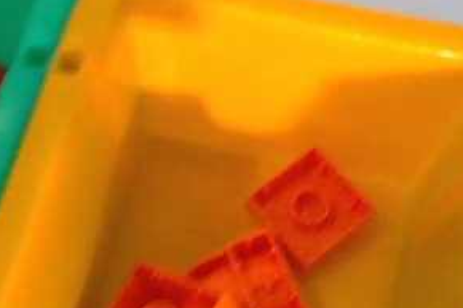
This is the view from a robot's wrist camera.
In the image, to move the orange lego at pixel [310, 205] to the yellow-orange bin at pixel [192, 85], is the direction down or up? Up.
The orange lego at pixel [310, 205] is where the yellow-orange bin at pixel [192, 85] has to end up. Which way does it move, left or right? Right.
Is the gripper opening of 52 mm wide enough to fit around the orange lego at pixel [310, 205]? Yes.
